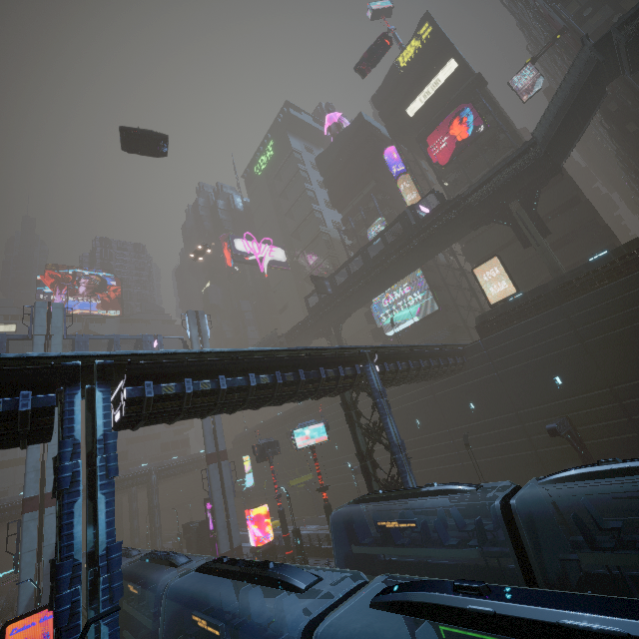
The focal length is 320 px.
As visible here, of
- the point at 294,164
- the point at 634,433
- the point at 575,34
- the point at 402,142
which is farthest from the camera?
the point at 294,164

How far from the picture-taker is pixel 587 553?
7.67 metres

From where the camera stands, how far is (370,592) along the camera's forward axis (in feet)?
20.2

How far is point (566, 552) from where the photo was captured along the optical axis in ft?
31.2

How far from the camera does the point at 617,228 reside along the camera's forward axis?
74.9 m

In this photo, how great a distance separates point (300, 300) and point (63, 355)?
199 ft

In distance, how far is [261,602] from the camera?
30.9 ft

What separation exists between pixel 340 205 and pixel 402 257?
88.7 feet

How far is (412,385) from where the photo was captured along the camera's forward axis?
31.1 m

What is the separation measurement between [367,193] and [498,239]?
76.4 feet

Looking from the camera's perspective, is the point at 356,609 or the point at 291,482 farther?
the point at 291,482

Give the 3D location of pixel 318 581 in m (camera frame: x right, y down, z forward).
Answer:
(-0.03, 5.56, 6.77)

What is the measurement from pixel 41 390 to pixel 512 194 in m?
34.6

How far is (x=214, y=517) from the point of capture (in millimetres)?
33375

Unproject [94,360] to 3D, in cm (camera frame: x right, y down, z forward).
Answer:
(-745, 137, 1057)

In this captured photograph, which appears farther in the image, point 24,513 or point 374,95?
point 374,95

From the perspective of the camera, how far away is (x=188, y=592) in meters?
10.9

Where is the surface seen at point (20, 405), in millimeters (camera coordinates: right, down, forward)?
(-8255, 2384, 8820)

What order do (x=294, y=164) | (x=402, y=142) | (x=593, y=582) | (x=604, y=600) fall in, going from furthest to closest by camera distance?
1. (x=294, y=164)
2. (x=402, y=142)
3. (x=593, y=582)
4. (x=604, y=600)

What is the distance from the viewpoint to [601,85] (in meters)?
24.3

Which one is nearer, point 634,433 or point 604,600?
point 604,600

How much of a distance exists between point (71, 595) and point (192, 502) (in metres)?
76.7

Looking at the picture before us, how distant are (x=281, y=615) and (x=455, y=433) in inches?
922
